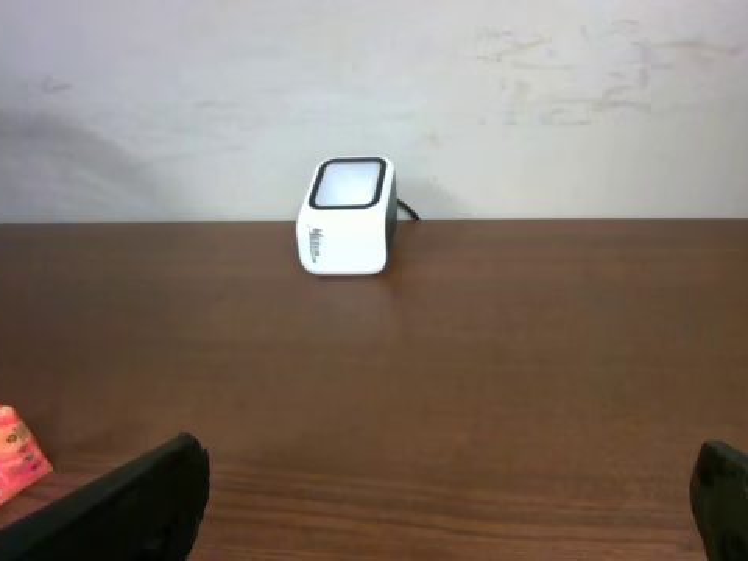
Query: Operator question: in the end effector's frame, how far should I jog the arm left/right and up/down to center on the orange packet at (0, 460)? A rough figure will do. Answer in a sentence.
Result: Aligning the claw with the orange packet at (0, 460) in the end effector's frame takes 25 centimetres left and 14 centimetres down.
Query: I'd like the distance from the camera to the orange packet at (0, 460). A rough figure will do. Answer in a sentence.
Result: The camera is separated from the orange packet at (0, 460) by 28 centimetres.
